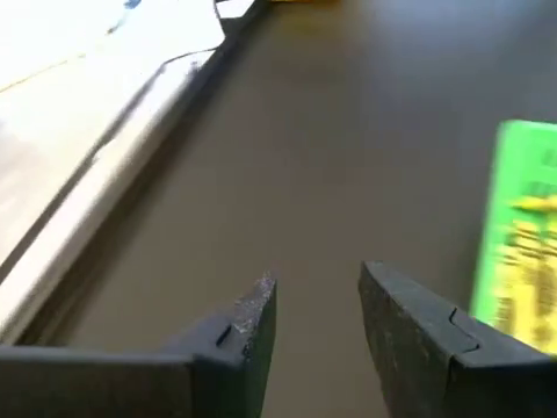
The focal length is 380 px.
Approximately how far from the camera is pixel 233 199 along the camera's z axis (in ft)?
0.99

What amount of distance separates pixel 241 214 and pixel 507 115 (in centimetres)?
21.8

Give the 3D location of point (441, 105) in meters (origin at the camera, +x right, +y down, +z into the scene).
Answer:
(0.134, -0.086, 0.311)

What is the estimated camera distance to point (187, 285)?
265mm

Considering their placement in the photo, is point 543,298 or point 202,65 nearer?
point 543,298

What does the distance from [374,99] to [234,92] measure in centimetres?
13.9

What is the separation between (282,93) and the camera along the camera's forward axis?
1.196 ft

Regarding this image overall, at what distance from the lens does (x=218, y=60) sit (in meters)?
0.40

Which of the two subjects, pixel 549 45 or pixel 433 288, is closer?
pixel 433 288

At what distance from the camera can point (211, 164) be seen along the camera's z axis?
0.33 meters

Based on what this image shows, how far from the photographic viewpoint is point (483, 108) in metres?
0.30

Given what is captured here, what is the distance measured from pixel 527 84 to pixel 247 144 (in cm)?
23.5

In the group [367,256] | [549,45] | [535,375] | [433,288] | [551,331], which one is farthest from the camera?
[549,45]

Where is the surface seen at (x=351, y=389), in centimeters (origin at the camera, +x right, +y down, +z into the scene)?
(4.0, 9.9, 20.5)

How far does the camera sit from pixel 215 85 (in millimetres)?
396

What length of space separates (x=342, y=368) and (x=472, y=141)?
7.59 inches

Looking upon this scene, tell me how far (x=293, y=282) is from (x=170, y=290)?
0.291ft

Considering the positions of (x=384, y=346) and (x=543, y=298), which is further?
(x=543, y=298)

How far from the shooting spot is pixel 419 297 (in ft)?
0.26

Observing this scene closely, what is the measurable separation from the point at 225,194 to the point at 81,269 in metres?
0.12

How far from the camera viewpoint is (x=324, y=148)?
311 millimetres

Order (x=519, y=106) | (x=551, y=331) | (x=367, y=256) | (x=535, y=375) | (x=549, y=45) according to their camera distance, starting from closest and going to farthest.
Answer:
1. (x=535, y=375)
2. (x=551, y=331)
3. (x=367, y=256)
4. (x=519, y=106)
5. (x=549, y=45)

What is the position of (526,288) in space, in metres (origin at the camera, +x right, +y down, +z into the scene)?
(0.133, 0.043, 0.200)
